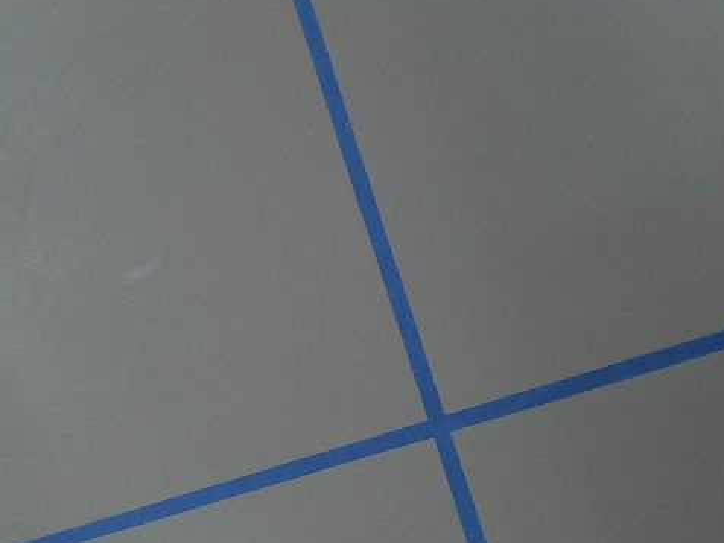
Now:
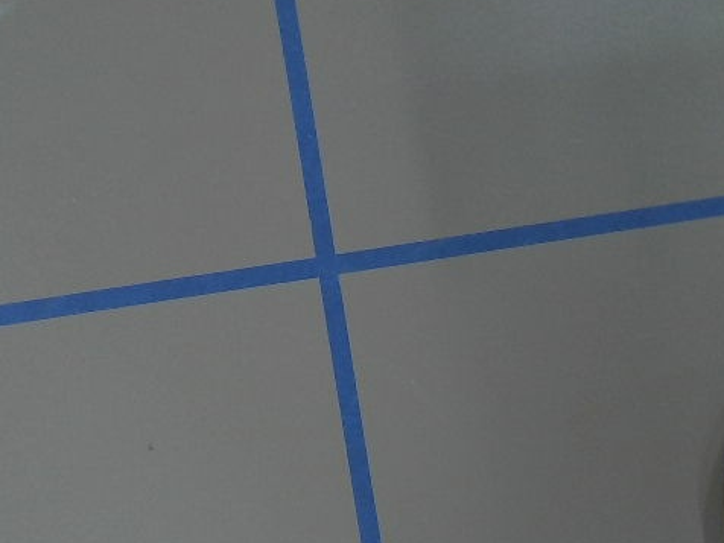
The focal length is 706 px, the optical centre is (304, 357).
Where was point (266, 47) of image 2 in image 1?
[358, 251]
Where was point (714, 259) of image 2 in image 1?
out of view
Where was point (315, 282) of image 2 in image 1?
[431, 441]
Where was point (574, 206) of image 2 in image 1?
[663, 337]
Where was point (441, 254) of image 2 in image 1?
[542, 401]
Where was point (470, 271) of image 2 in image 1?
[572, 412]
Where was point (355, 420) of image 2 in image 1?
out of view
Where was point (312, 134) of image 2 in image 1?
[408, 316]
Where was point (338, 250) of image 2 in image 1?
[447, 411]
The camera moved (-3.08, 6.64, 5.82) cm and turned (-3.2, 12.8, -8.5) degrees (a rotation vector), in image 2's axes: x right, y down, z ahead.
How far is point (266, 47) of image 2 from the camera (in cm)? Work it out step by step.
In image 1: (358, 251)
Lens distortion: small
With the camera's turn undone = (358, 251) rotated by (3.2, -12.8, 8.5) degrees = (218, 207)
Disparity in y = 207 - 47 = 160 px
Pixels from centre = 207 - 357 = -150 px
Depth = (focal length × move down - pixels from centre × move ahead) / disparity = (706 × 6.64 - (-150) × 5.82) / 160 = (4687.84 - (-873)) / 160 = 5560.84 / 160 = 34.8 cm
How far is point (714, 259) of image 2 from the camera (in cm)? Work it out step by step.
In image 1: out of view, so can't triangulate
Depth ≈ 36.7 cm
